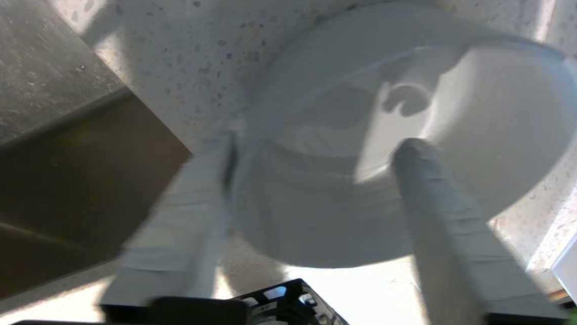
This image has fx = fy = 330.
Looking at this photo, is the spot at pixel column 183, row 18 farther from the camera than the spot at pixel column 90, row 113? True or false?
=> False
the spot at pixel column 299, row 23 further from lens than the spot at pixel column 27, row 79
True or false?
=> False
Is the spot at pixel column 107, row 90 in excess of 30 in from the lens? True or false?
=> False
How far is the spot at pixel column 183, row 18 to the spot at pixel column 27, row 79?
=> 12.4 in
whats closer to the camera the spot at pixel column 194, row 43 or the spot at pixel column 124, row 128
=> The spot at pixel column 194, row 43
